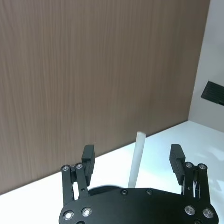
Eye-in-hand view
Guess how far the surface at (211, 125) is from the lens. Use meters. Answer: The depth is 0.754 m.
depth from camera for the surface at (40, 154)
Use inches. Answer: Maybe 16.1 in.
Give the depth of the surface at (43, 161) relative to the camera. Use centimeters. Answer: Depth: 41.9 cm.
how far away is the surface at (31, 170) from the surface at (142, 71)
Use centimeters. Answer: 37.8 cm
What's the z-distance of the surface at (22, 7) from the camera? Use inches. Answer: Around 12.1 in.
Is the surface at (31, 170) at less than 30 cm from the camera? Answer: No
